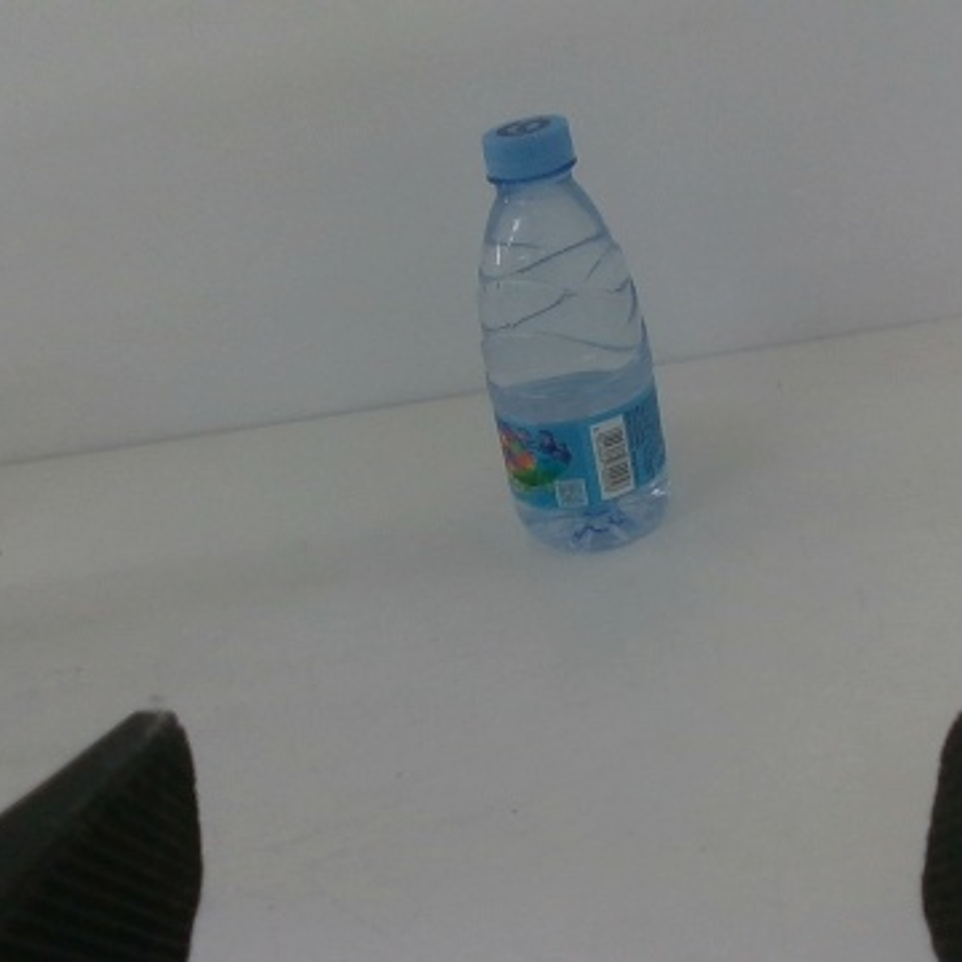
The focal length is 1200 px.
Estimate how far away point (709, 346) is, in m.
0.634
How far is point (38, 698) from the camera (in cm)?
47.3
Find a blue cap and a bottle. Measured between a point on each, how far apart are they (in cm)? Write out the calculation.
Blue cap: at (527, 145), depth ~ 42.8 cm
Bottle: at (567, 356), depth ~ 45.3 cm
Offset in the image plane ~ 7.4 cm
Depth offset = 45.3 - 42.8 = 2.5 cm
Total distance = sqrt(offset in the image plane**2 + depth offset**2) = sqrt(7.4**2 + 2.5**2) = 7.8 cm
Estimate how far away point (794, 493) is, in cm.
50.0
